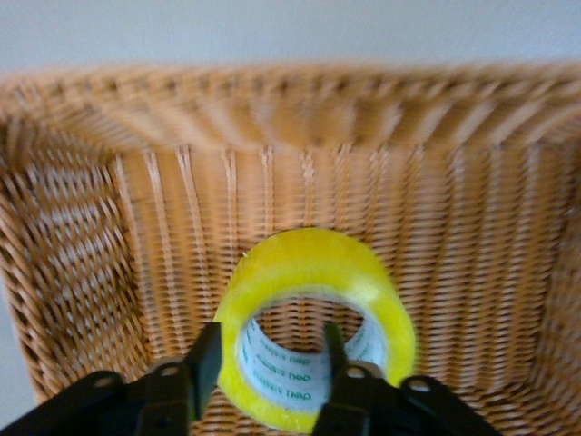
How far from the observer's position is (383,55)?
19.6 centimetres

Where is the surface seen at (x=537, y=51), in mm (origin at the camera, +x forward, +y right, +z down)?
(195, 136, -95)

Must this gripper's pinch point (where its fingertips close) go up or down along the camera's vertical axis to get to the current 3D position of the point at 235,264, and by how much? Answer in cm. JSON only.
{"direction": "up", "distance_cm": 3.4}

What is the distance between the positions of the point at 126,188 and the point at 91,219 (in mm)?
27

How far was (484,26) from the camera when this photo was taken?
191 millimetres

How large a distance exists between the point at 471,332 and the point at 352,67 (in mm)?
198

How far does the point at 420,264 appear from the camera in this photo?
0.228m

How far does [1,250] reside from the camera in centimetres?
16.6

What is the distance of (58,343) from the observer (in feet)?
0.634

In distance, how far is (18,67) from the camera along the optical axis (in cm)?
20.1

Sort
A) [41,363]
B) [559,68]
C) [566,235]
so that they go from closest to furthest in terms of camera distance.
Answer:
[559,68]
[41,363]
[566,235]

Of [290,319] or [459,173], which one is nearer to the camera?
[459,173]

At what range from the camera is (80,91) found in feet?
0.484

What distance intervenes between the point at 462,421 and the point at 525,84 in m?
0.131

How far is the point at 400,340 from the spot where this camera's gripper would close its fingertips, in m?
0.072

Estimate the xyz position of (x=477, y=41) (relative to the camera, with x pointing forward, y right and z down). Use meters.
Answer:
(0.193, 0.102, -0.100)

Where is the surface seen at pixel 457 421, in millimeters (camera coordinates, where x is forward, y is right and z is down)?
(92, 44, 53)

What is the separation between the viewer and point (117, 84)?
145mm

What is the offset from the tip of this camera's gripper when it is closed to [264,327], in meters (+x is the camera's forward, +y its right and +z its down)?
(0.082, -0.010, 0.012)

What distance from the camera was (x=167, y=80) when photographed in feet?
0.474

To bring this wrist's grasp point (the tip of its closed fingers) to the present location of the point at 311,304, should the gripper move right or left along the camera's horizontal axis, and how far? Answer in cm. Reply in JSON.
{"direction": "right", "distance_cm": 2.3}

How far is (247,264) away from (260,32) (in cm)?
13.0

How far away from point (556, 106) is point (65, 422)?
21.6 cm

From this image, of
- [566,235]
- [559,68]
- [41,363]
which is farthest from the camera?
[566,235]

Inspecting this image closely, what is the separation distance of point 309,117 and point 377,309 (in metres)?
0.102

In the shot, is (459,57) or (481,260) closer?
(459,57)
